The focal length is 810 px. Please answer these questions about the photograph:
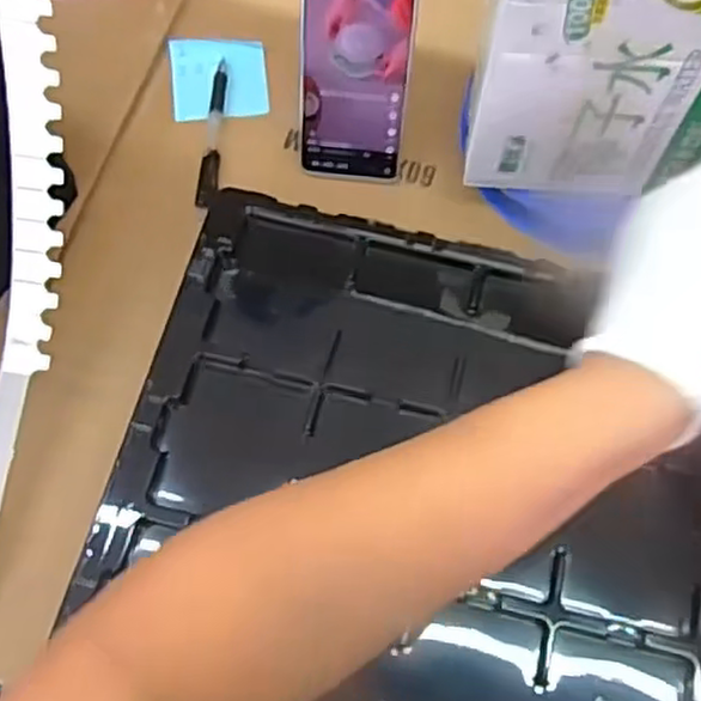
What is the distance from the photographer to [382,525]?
0.322 m

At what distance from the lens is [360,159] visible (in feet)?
2.039

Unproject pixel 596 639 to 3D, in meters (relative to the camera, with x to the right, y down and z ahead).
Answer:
(0.139, 0.163, 0.457)

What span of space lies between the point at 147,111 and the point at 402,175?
21.3 centimetres

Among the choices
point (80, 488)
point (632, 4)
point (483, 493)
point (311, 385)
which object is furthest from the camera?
point (80, 488)

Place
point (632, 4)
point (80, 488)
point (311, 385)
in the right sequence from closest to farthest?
point (632, 4) < point (311, 385) < point (80, 488)

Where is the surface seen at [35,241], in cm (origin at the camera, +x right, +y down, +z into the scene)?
(-20.0, -7.0, 52.4)

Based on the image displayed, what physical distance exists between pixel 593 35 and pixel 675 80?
0.220 feet

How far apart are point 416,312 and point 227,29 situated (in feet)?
1.061

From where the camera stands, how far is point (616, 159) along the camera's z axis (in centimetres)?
54.9

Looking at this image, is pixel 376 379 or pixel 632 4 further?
pixel 376 379

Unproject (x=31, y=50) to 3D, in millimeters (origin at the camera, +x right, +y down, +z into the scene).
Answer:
(-179, -169, 463)

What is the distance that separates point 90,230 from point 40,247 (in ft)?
0.298

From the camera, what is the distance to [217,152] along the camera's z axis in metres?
0.643

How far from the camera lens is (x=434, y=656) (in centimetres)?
46.1

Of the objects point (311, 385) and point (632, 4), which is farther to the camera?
point (311, 385)

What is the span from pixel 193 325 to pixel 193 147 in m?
0.186

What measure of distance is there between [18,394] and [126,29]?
33.8 cm

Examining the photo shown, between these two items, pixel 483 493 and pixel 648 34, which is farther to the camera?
pixel 648 34

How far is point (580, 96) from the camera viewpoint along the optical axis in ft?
1.615

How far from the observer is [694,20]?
1.422 ft

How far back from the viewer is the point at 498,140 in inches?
21.43

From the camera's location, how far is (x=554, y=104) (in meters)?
0.502
